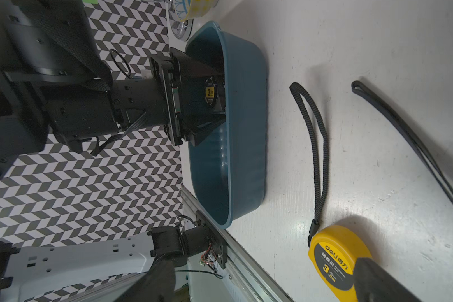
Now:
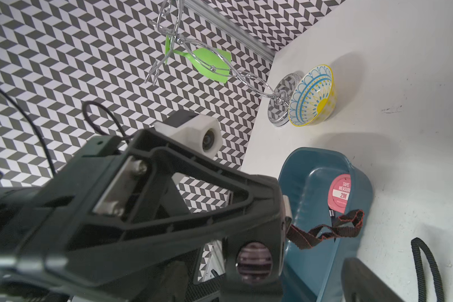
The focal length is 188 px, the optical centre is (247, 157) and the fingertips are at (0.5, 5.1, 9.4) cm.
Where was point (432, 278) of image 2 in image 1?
[316, 119]
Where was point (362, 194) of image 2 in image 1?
[246, 63]
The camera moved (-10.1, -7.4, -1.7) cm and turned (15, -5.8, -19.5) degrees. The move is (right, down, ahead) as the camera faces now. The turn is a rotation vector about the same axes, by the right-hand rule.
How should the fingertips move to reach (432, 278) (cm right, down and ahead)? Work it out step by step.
Same point in image 1: (316, 119)
Lens distortion: small
Without the rotation = (316, 119) rotated by (-15, 5.8, 19.5) degrees = (339, 197)
Parallax in x = 339 - 432 = -93 px
Pixels from centre = 339 - 247 = 92 px
Depth = (focal length * move right - pixels from centre * move ahead) / parallax = (188 * (-10.1) - 92 * (-1.7)) / (-93) = (-1898.8 - (-156.4)) / (-93) = -1742.4 / (-93) = 18.7 cm
Right of the camera ~ 18.5 cm
Down from the camera ~ 11.3 cm
From the fingertips = (right, down, depth) - fingertips = (18.5, 11.3, 18.7) - (0.5, 5.1, 9.4) = (18.0, 6.2, 9.3) cm
Would the fingertips close on that exact spot? no
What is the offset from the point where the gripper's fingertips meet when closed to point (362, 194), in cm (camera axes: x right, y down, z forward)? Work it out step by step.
Same point in image 1: (246, 63)
Lens distortion: small
Without the rotation = (246, 63) rotated by (-15, 5.8, 19.5) degrees = (285, 125)
Parallax in x = 285 - 362 = -77 px
Pixels from centre = 285 - 247 = 38 px
Depth = (focal length * move right - pixels from centre * move ahead) / parallax = (188 * (-10.1) - 38 * (-1.7)) / (-77) = (-1898.8 - (-64.6)) / (-77) = -1834.2 / (-77) = 23.8 cm
Right of the camera ~ 14.5 cm
Down from the camera ~ 4.4 cm
From the fingertips = (right, down, depth) - fingertips = (14.5, 4.4, 23.8) - (0.5, 5.1, 9.4) = (14.0, -0.7, 14.4) cm
Would the fingertips close on that exact spot? no
